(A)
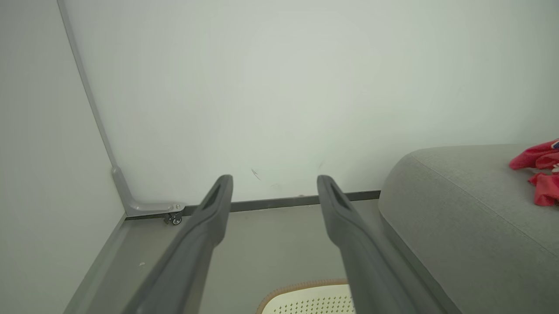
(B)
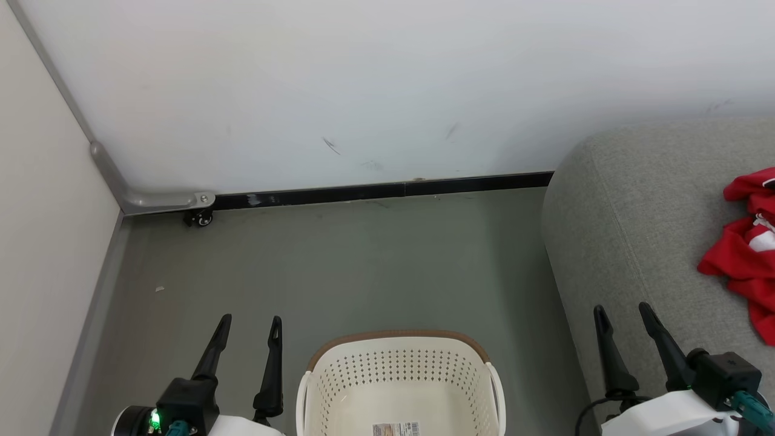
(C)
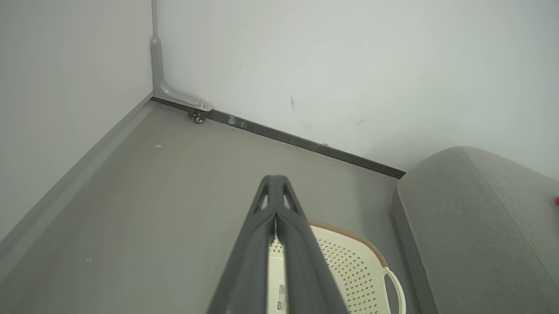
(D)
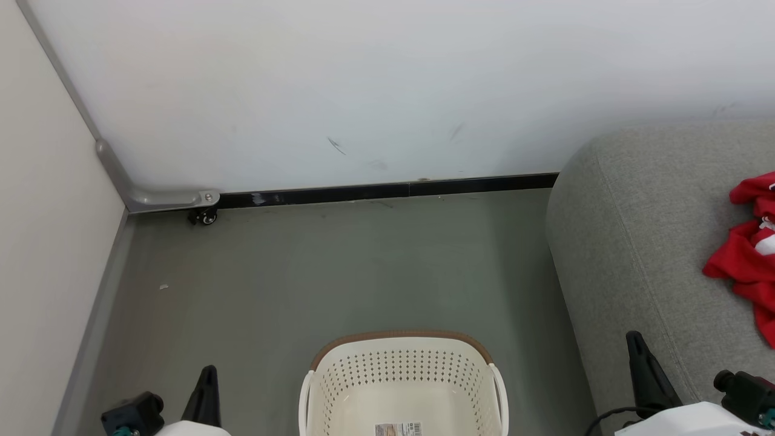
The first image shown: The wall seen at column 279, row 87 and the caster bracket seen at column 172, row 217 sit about 649mm from each other.
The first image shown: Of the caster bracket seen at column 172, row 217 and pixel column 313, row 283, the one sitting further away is the caster bracket seen at column 172, row 217.
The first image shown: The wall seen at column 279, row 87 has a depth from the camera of 727mm.
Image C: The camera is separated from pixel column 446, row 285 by 474mm.
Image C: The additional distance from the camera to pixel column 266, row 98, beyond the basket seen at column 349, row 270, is 264mm.
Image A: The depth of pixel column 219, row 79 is 691mm.
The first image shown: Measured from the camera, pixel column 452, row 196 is 498mm away.
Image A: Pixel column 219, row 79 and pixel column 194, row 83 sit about 82mm from each other.
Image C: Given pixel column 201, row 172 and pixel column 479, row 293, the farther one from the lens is pixel column 201, row 172.
